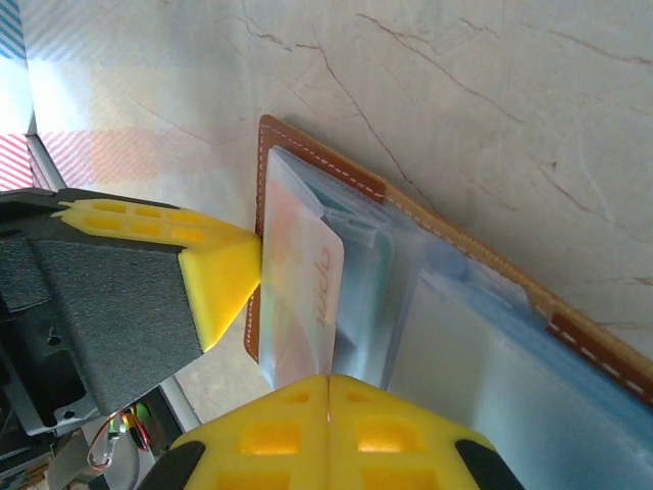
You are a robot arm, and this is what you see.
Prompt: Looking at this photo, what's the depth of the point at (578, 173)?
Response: Around 7.2 centimetres.

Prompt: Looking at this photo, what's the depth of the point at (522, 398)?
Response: Around 7.4 centimetres.

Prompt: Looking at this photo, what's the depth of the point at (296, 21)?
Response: Around 11.3 centimetres.

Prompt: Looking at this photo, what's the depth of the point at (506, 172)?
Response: Around 8.1 centimetres.

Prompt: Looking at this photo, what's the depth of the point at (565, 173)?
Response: Around 7.3 centimetres.

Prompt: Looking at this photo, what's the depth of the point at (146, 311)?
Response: Around 11.3 centimetres.

